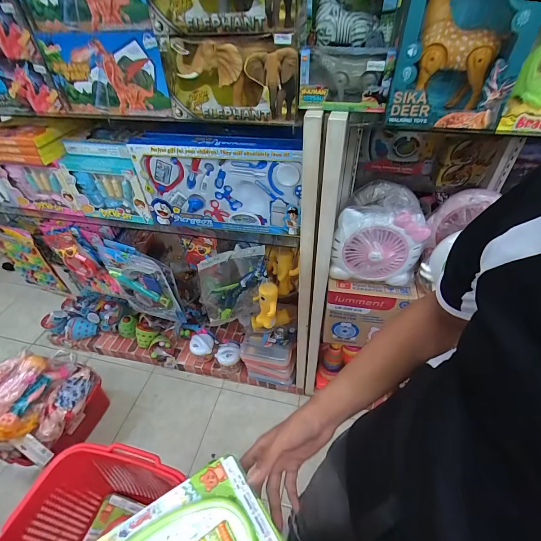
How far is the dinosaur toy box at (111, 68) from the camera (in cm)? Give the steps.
Endpoints: (35, 33), (171, 115)
True size ~ 37.8 cm
Size in the image = sqrt((171 - 35)**2 + (115 - 33)**2) = 159 px
Focal length ~ 310 px
Depth = focal length * true size / size in the image = 310 * 37.8 / 159 = 73.7 cm
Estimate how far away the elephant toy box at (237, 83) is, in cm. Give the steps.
Endpoints: (166, 78), (298, 78)
True size ~ 29.5 cm
Size in the image = 298 - 166 = 132 px
Depth = focal length * true size / size in the image = 310 * 29.5 / 132 = 69.3 cm
